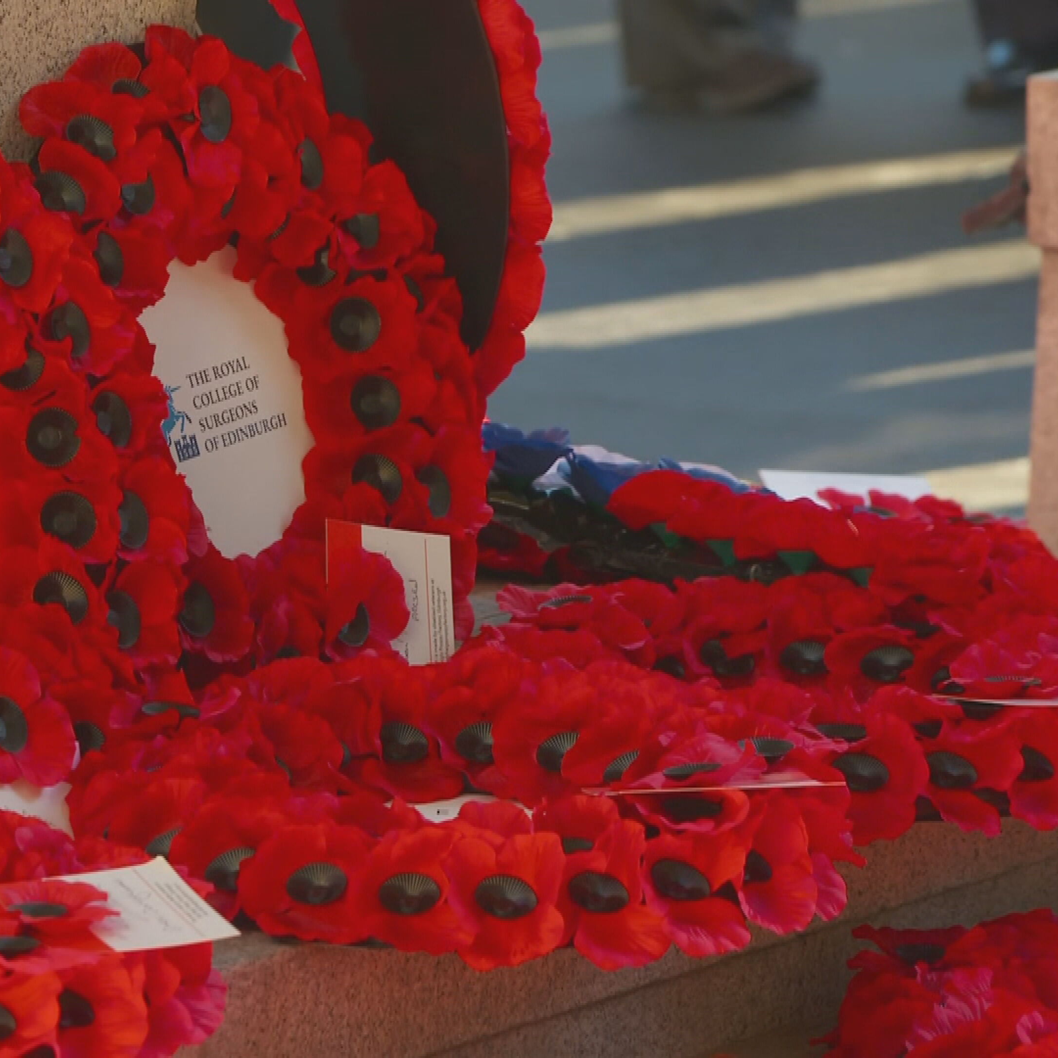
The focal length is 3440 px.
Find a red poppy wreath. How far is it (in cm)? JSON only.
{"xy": [274, 328], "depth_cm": 231.8}
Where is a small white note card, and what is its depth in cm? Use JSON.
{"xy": [152, 908], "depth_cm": 178.7}
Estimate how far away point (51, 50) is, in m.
2.240
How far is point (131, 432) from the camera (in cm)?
212.5
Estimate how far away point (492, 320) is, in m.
2.342
